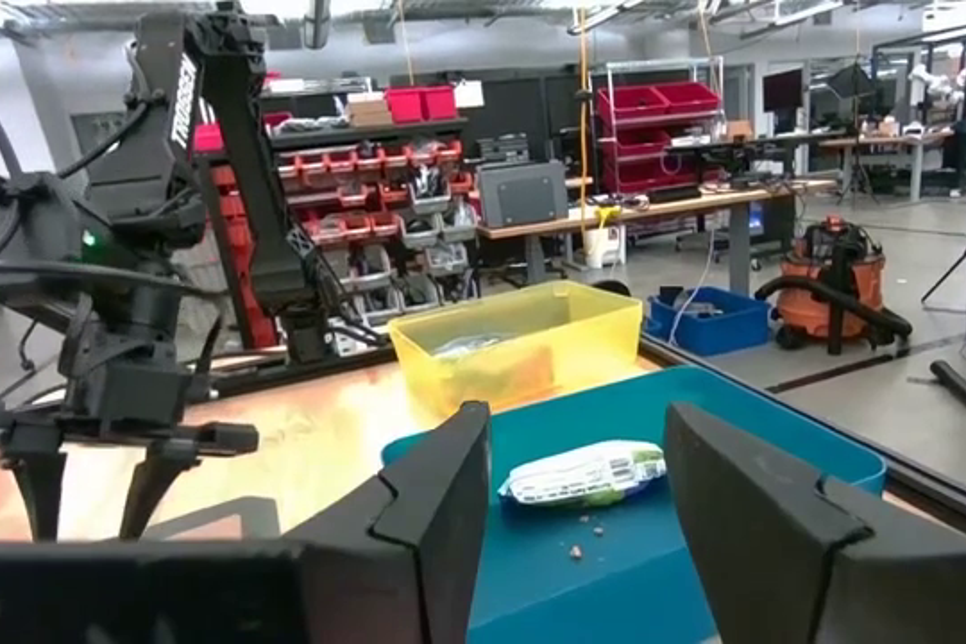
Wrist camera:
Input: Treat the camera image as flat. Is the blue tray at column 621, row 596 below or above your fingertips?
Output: The blue tray at column 621, row 596 appears below the fingertips in the camera image.
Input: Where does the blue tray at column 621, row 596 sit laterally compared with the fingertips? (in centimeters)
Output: My estimate is 3.5 centimeters to the right.
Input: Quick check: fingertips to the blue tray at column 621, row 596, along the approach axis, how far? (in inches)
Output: Roughly 4.4 inches.
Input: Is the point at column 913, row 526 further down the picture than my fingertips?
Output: Yes.
